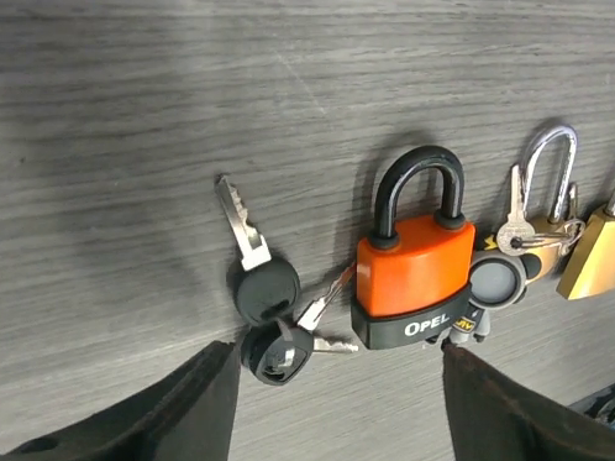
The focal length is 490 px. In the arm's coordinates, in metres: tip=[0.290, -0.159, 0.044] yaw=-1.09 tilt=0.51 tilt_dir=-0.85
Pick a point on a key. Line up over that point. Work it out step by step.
Key: at (266, 292)
Spot straight below the gripper: (305, 300)
Gap right in the picture ≈ -0.013 m
Gap up in the picture ≈ 0.009 m
Picture right, in the arm's axes = (cos(yaw), sin(yaw)) = (cos(-1.09), sin(-1.09)) = (0.462, -0.887)
Picture up, in the arm's axes = (-sin(yaw), cos(yaw)) = (0.887, 0.462)
Move = gap right * picture right + gap up * picture up = -0.013 * (0.462, -0.887) + 0.009 * (0.887, 0.462) = (0.002, 0.016) m
New position = tip + move = (0.290, -0.159) + (0.002, 0.016) = (0.292, -0.143) m
Distance to move = sqrt(0.002^2 + 0.016^2) = 0.016 m
Already lined up (within 0.02 m)? 0.016 < 0.02, so yes
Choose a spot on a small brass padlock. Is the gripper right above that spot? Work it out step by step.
Small brass padlock: at (545, 224)
Spot straight below the gripper: (305, 300)
Gap right in the picture ≈ 0.115 m
Gap up in the picture ≈ -0.007 m, ignoring height (the point only appears above the landing spot because of the viewpoint)
Picture right, in the arm's axes = (cos(yaw), sin(yaw)) = (cos(-1.09), sin(-1.09)) = (0.462, -0.887)
Picture up, in the arm's axes = (-sin(yaw), cos(yaw)) = (0.887, 0.462)
Move = gap right * picture right + gap up * picture up = 0.115 * (0.462, -0.887) + (-0.007) * (0.887, 0.462) = (0.047, -0.105) m
New position = tip + move = (0.290, -0.159) + (0.047, -0.105) = (0.337, -0.264) m
Distance to move = sqrt(0.047^2 + (-0.105)^2) = 0.115 m
Lined up (within 0.02 m)? 0.115 >= 0.02, so no
